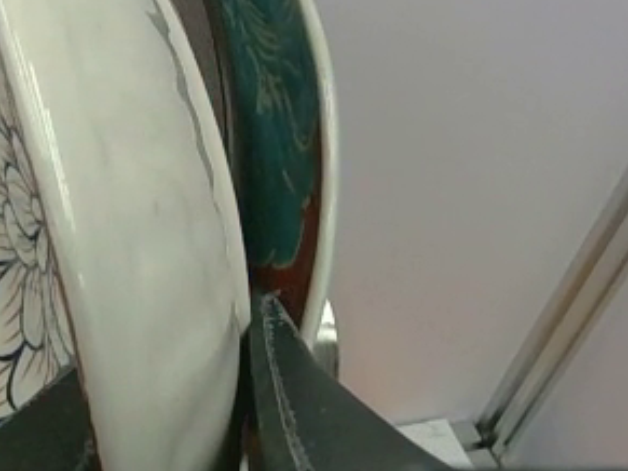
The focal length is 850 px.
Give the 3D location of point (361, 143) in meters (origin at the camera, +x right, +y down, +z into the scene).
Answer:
(0.028, -0.057, 0.523)

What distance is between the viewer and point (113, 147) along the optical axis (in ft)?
0.289

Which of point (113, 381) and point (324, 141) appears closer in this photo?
point (113, 381)

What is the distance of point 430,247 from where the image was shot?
620 millimetres

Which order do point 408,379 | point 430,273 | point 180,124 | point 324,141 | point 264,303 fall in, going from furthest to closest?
1. point 408,379
2. point 430,273
3. point 324,141
4. point 264,303
5. point 180,124

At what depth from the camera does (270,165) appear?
0.243m

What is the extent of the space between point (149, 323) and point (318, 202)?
13.4 cm

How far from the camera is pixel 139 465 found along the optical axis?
85 millimetres

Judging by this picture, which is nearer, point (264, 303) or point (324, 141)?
point (264, 303)

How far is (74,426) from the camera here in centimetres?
8.7

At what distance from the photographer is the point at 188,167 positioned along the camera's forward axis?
0.361 feet

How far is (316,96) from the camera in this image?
0.725 ft

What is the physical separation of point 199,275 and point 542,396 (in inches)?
28.48

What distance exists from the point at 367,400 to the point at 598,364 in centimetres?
18.9

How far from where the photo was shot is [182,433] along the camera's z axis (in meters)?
0.096

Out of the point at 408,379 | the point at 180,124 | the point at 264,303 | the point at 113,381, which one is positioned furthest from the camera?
the point at 408,379

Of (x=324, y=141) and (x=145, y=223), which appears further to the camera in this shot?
(x=324, y=141)

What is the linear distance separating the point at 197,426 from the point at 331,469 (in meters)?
0.029

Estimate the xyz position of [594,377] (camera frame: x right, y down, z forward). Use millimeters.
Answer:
(228, 115, 730)

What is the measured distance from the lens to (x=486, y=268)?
2.176 feet

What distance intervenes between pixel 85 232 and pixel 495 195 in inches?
21.56

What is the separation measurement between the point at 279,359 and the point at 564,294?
0.641 meters

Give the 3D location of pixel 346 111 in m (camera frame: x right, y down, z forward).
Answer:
(0.018, -0.073, 0.500)
